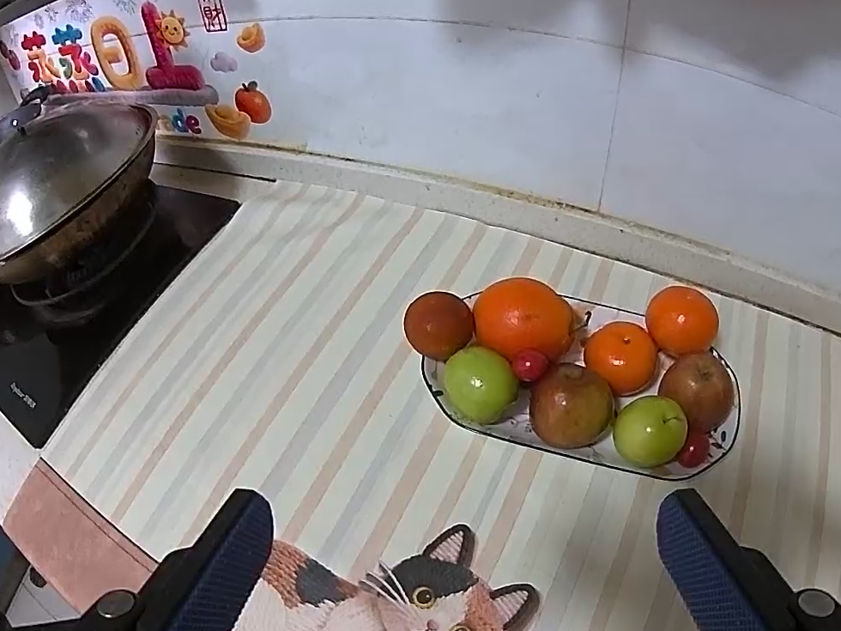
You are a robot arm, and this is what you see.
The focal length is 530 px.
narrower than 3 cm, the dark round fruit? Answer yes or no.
no
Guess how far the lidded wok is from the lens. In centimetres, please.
40.9 cm
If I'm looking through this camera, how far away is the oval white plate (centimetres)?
37.9 cm
